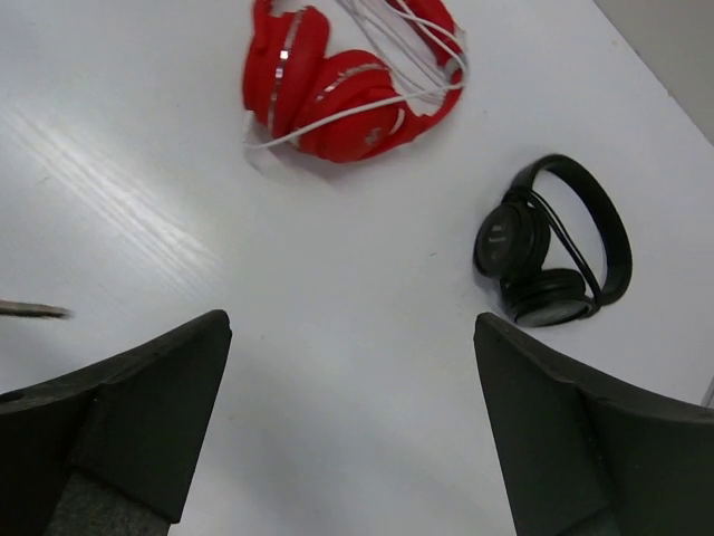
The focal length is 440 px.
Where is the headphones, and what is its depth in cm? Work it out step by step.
Position in the image: (541, 296)
Endpoints: (510, 186), (596, 311)
Size in pixels = √((596 - 510)² + (311 - 186)²) = 152 px
Physical size ≈ 12.9 cm
Depth = focal length × physical size / size in pixels = 440 × 12.9 / 152 = 37.3 cm
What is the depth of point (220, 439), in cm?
31.5
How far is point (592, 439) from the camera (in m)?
0.072
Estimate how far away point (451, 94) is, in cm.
37.6
